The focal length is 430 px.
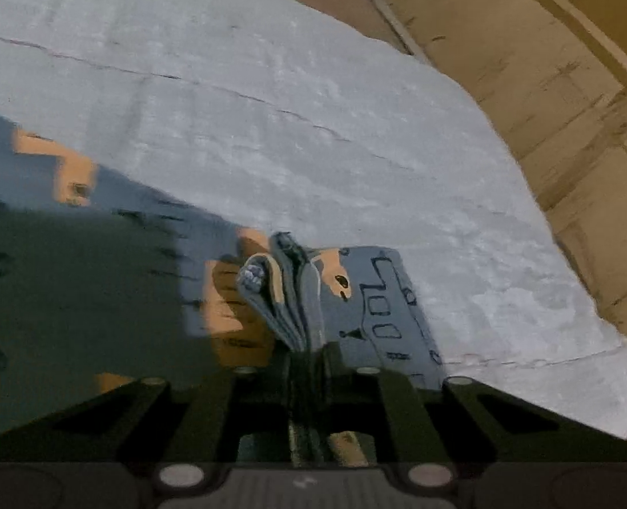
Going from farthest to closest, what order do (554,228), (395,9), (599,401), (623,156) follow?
(395,9) → (554,228) → (623,156) → (599,401)

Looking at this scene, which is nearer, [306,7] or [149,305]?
[149,305]

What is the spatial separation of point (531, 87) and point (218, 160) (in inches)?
33.14

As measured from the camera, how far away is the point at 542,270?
1.543 ft

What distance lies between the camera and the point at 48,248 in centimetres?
14.4

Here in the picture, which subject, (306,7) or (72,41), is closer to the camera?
(72,41)

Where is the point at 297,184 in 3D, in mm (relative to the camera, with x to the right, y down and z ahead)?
(-11, -47, 286)

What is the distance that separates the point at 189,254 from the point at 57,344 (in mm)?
75

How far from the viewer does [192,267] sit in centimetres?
18.7

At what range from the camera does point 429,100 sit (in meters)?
0.544

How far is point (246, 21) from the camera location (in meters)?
0.366

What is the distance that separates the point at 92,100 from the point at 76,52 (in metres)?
0.053

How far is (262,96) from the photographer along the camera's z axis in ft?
1.045

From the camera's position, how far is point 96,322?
0.477 feet

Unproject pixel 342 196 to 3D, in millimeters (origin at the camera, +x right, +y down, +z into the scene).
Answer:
(22, -42, 309)

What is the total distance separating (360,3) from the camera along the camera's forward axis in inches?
37.74

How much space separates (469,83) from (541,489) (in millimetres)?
1074
